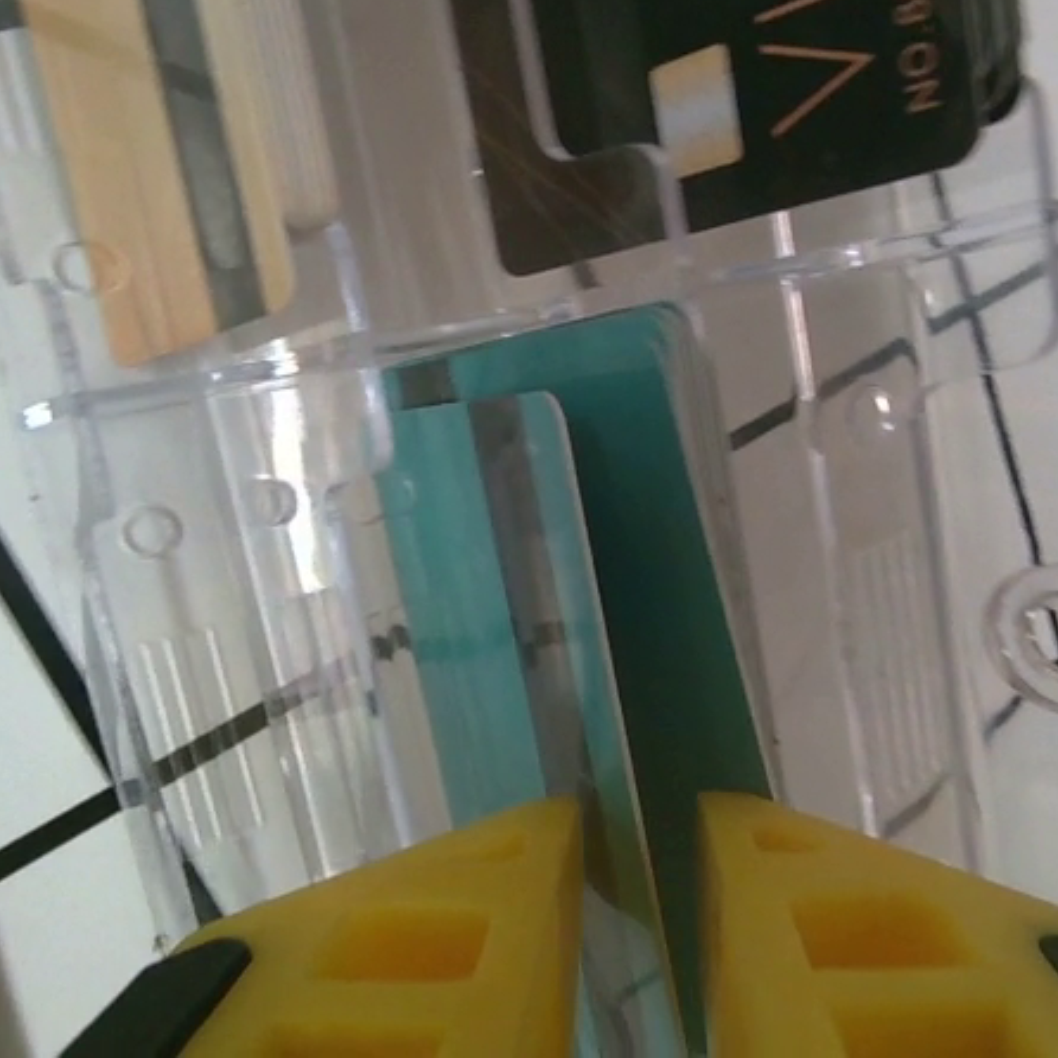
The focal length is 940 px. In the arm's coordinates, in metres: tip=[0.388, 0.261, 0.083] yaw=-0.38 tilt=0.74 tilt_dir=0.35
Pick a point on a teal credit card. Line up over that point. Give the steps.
Teal credit card: pixel (617, 375)
Spot straight below the gripper: (641, 844)
Offset right in the picture ~ -0.004 m
Offset up in the picture ~ 0.046 m
Picture right, in the arm's axes = (cos(yaw), sin(yaw)) = (cos(-0.38), sin(-0.38)) = (0.929, -0.371)
Picture up, in the arm's axes = (-sin(yaw), cos(yaw)) = (0.371, 0.929)
Move = offset right * picture right + offset up * picture up = -0.004 * (0.929, -0.371) + 0.046 * (0.371, 0.929) = (0.013, 0.044) m
Target = tip + move = (0.388, 0.261) + (0.013, 0.044) = (0.401, 0.305) m
Length of the move = sqrt(0.013**2 + 0.044**2) = 0.046 m
Lined up to begin with (within 0.02 m)? 0.046 >= 0.02, so no
